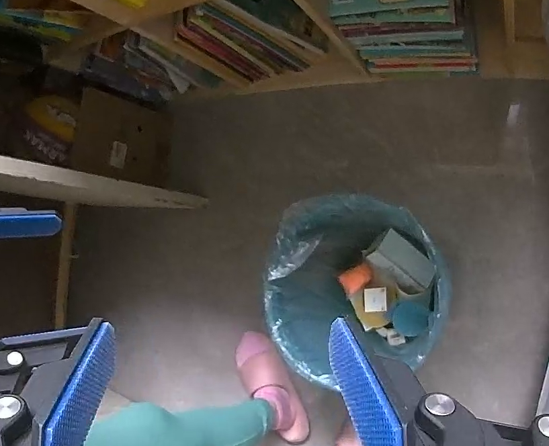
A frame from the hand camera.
distance the cardboard box at pixel 115,138 to the surface at 502,390 (centimetres) = 94
farther from viewpoint the cardboard box at pixel 115,138 vs the surface at 456,320 = cardboard box at pixel 115,138
camera-to-surface at 144,420 distance (centimetres) = 45
the surface at 502,390 camera depth (centimetres) = 60
the surface at 225,210 z distance from camera (centimetres) = 93
depth of the surface at 98,142 (centimetres) = 83
